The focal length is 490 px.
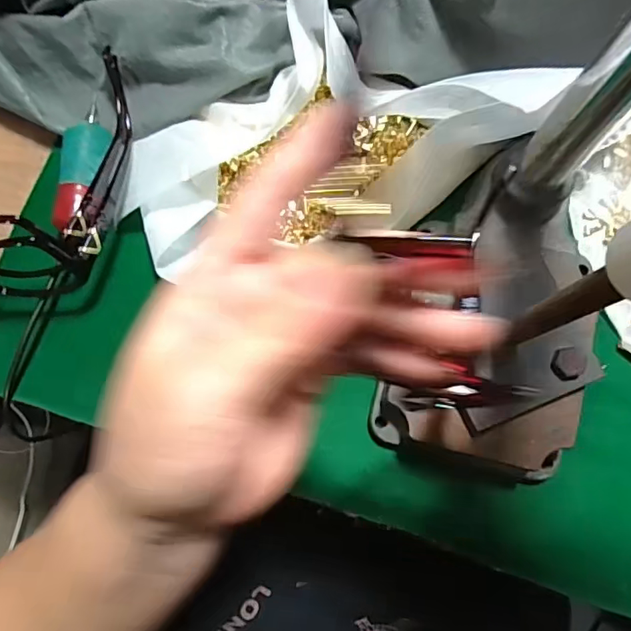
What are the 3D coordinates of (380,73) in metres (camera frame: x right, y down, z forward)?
(0.039, -0.147, 0.318)

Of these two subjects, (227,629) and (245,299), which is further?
(227,629)

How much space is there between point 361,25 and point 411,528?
305 mm

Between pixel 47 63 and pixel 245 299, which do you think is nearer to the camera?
pixel 245 299

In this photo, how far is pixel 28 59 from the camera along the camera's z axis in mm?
338

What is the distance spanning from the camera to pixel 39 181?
13.56 inches

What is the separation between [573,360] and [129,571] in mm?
243

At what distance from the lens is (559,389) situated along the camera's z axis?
27.7 cm

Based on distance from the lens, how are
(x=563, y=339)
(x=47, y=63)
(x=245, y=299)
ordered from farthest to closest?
(x=47, y=63) > (x=563, y=339) > (x=245, y=299)

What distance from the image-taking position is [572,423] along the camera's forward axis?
281mm

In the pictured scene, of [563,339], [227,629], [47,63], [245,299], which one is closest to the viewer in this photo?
[245,299]

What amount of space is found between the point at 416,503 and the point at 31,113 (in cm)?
35.4

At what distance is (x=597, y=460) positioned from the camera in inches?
12.02

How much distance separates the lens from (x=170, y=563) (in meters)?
0.164

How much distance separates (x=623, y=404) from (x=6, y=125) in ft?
1.502

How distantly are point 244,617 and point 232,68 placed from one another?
35.2 centimetres

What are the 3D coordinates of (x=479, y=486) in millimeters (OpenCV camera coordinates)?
(100, 107, 300)

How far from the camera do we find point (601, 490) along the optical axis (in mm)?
303

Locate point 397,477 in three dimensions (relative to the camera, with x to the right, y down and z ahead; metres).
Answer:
(0.051, 0.101, 0.299)

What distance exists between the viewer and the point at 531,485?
0.985 feet

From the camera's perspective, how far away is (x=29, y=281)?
0.345 metres

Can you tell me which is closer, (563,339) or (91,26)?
(563,339)

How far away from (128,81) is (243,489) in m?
0.288
